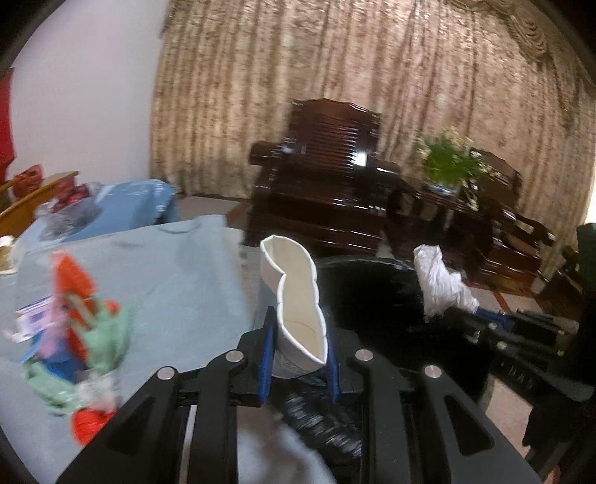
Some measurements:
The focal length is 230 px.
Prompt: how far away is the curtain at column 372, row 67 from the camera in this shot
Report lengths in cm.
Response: 133.5 centimeters

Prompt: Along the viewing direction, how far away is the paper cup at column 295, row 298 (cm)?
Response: 12.4 centimeters

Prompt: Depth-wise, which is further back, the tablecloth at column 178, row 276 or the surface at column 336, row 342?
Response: the tablecloth at column 178, row 276

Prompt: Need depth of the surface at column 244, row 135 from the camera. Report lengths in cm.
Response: 182.3 centimeters

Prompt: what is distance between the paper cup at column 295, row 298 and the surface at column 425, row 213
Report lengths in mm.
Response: 2150 millimeters

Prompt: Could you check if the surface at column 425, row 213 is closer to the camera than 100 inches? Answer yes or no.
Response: yes

